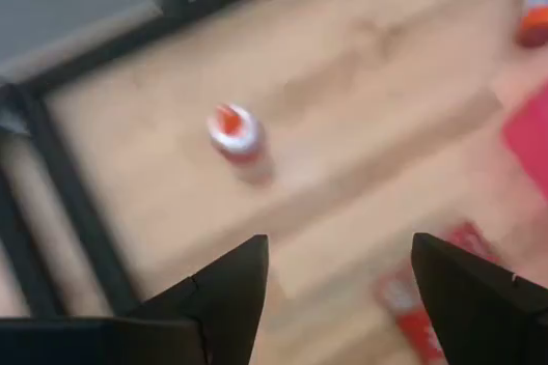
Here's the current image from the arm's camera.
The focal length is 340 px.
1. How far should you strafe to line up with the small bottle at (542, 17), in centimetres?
20.2 right
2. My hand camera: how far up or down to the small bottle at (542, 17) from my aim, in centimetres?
10.1 up
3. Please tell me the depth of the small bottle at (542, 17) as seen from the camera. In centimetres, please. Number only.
31.1
